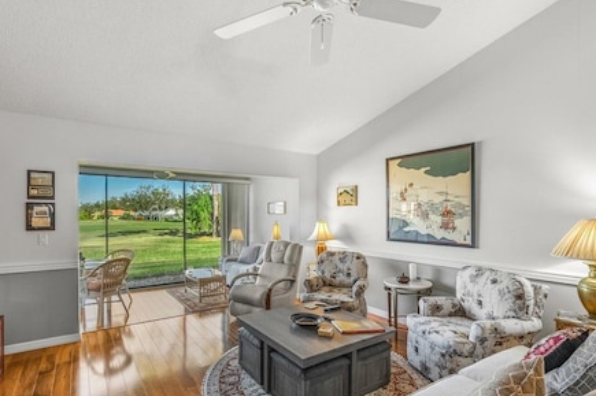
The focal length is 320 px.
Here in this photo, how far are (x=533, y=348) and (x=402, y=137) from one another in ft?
9.18

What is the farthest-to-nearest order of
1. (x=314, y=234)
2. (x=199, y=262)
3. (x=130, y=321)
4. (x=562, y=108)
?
(x=199, y=262) → (x=314, y=234) → (x=130, y=321) → (x=562, y=108)

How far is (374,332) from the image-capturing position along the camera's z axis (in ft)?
7.62

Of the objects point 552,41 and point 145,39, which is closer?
point 145,39

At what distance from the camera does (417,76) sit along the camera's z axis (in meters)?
3.72

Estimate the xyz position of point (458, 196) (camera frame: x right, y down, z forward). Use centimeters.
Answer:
(166, 1, 355)

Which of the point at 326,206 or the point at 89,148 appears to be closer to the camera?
the point at 89,148

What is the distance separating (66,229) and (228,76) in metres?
2.26

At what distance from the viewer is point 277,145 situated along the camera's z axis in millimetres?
4729

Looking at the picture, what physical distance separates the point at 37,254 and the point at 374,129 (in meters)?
4.10

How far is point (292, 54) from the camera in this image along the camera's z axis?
2984 mm

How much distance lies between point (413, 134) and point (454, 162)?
62cm

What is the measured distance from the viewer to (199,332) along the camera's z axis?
3.48 m

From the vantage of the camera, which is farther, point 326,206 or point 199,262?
point 199,262

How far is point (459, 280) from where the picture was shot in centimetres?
308

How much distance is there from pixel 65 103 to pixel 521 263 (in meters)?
4.52

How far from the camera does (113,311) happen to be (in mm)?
4237

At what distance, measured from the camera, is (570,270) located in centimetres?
288

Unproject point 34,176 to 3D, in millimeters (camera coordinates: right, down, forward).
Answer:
(-2576, -204, 3007)

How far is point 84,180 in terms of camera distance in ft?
16.9

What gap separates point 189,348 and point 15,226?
204cm

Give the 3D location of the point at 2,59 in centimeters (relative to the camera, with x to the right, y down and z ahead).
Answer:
(-225, -104, 239)

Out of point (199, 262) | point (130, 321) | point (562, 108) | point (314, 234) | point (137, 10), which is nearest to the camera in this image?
point (137, 10)
